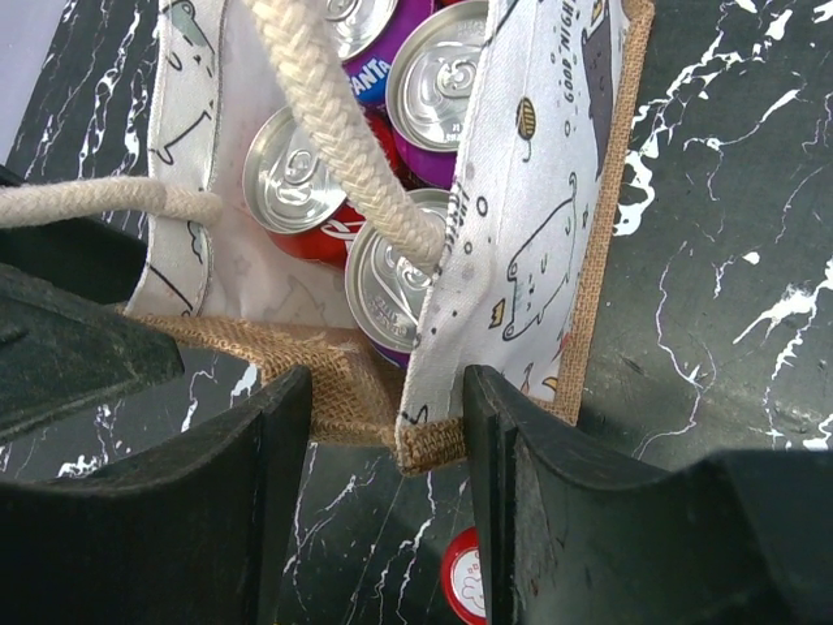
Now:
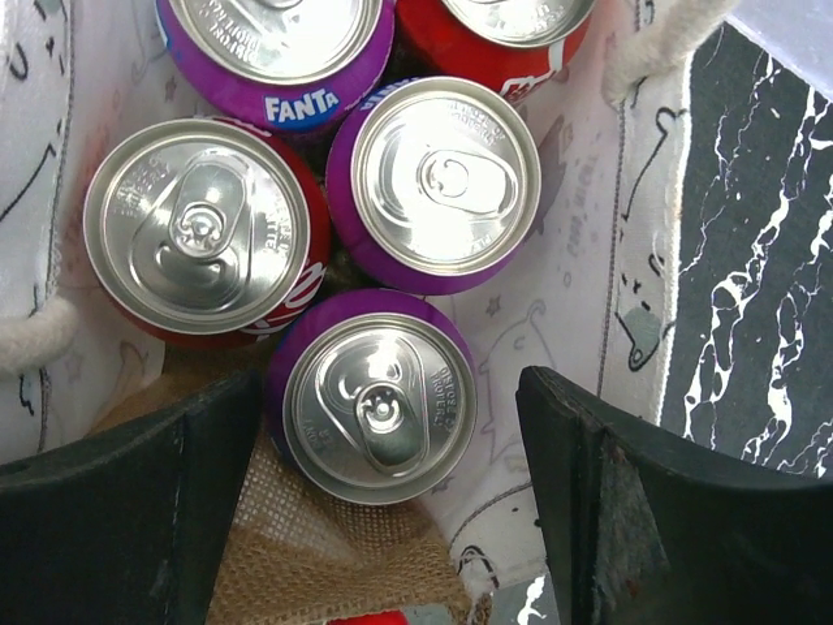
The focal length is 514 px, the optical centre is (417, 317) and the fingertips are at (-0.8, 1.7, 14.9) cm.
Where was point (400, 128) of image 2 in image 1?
[423, 57]
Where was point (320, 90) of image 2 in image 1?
[372, 59]
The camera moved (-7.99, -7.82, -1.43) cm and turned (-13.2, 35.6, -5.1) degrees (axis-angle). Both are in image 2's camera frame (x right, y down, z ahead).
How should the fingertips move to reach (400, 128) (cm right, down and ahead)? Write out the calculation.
Same point in image 1: (423, 57)
Lens distortion: small
With the camera's turn undone = (423, 57) rotated by (13.2, -35.6, 5.1) degrees = (65, -219)
Disparity in y = -219 - 128 = -347 px
Pixels from centre = -219 - 317 = -536 px
Depth = (focal length · move down - pixels from centre · move ahead) / disparity = (514 · (-7.82) - (-536) · (-1.43)) / (-347) = (-4019.48 - 766.48) / (-347) = -4785.96 / (-347) = 13.8 cm
Right of the camera = (x - centre x) · depth / focal length = (400 - 417) · 13.8 / 514 = -0.5 cm
Down from the camera = (y - centre y) · depth / focal length = (128 - 317) · 13.8 / 514 = -5.1 cm
Offset = (right, down, depth) - fingertips = (-0.5, -5.1, 13.8) - (-0.8, 1.7, 14.9) = (0.3, -6.8, -1.1) cm
Would closing now pinch that exact spot? no
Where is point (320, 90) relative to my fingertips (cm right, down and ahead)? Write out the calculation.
Same point in image 1: (372, 59)
Lens distortion: small
With the camera's turn undone = (372, 59) rotated by (13.2, -35.6, 5.1) degrees = (-31, -265)
Disparity in y = -265 - 90 = -355 px
Pixels from centre = -265 - 317 = -582 px
Depth = (focal length · move down - pixels from centre · move ahead) / disparity = (514 · (-7.82) - (-582) · (-1.43)) / (-355) = (-4019.48 - 832.26) / (-355) = -4851.74 / (-355) = 13.7 cm
Right of the camera = (x - centre x) · depth / focal length = (320 - 417) · 13.7 / 514 = -2.6 cm
Down from the camera = (y - centre y) · depth / focal length = (90 - 317) · 13.7 / 514 = -6.1 cm
Offset = (right, down, depth) - fingertips = (-2.6, -6.1, 13.7) - (-0.8, 1.7, 14.9) = (-1.8, -7.8, -1.2) cm
Would closing now pinch that exact spot? no
